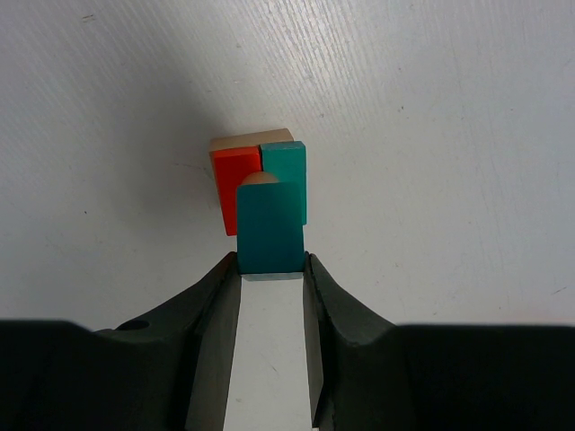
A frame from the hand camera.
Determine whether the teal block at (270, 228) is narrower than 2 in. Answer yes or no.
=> yes
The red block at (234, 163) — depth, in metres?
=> 0.193
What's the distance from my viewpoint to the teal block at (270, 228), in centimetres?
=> 13.4
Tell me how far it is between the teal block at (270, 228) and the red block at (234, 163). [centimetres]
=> 7.1
